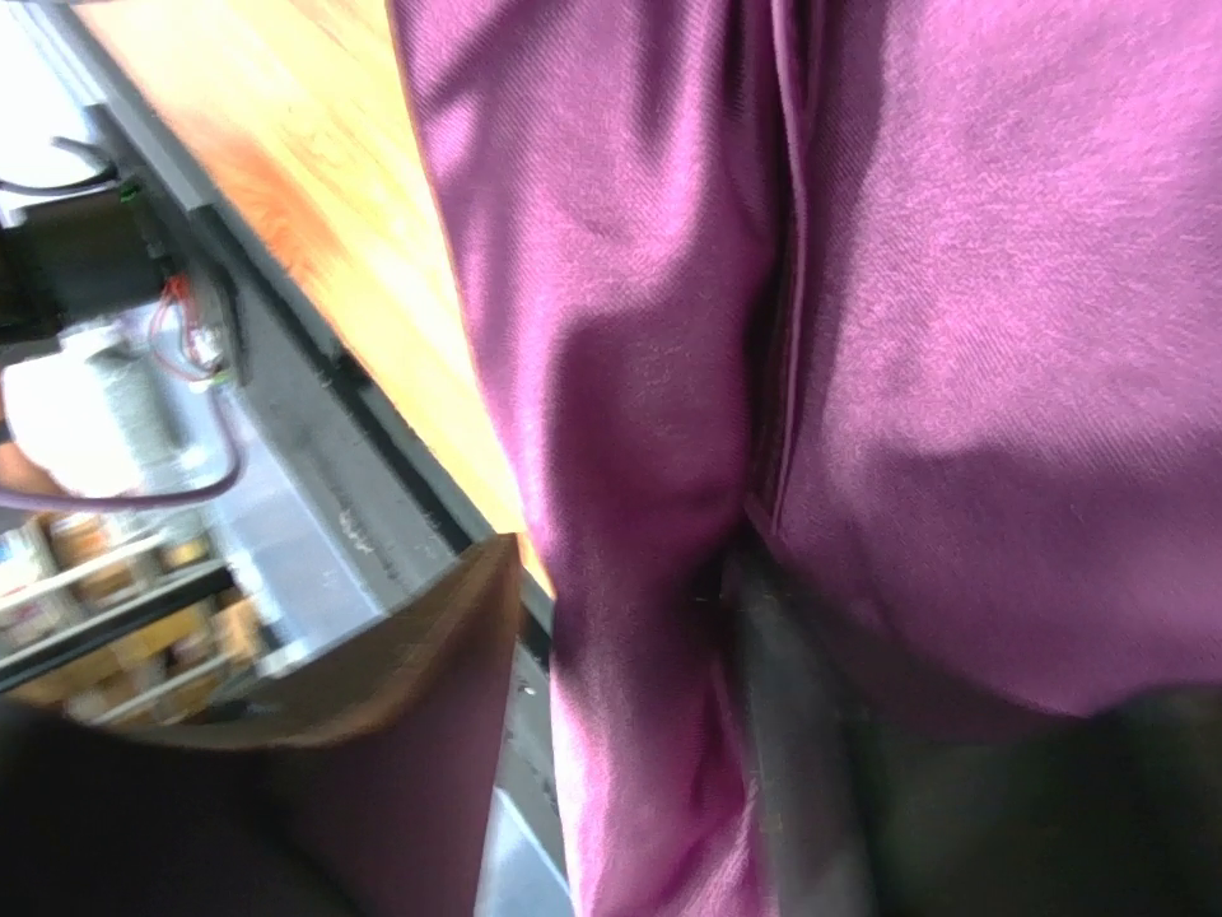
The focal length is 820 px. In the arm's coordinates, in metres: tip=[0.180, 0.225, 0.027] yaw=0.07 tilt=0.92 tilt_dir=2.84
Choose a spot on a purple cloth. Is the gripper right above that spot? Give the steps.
Purple cloth: pixel (1073, 214)
Going straight down, the gripper lands at: (710, 504)
Offset right in the image ≈ 0.052 m
Offset up in the image ≈ 0.070 m
Image right, in the arm's axes = (cos(yaw), sin(yaw)) = (cos(0.07), sin(0.07)) = (0.998, 0.070)
Image up, in the arm's axes = (-sin(yaw), cos(yaw)) = (-0.070, 0.998)
Move = offset right × image right + offset up × image up = 0.052 × (0.998, 0.070) + 0.070 × (-0.070, 0.998) = (0.047, 0.074) m
Target = tip + move = (0.180, 0.225) + (0.047, 0.074) = (0.227, 0.299) m
Length of the move = √(0.047² + 0.074²) = 0.088 m
Lined up (within 0.02 m)? 0.088 ≥ 0.02, so no
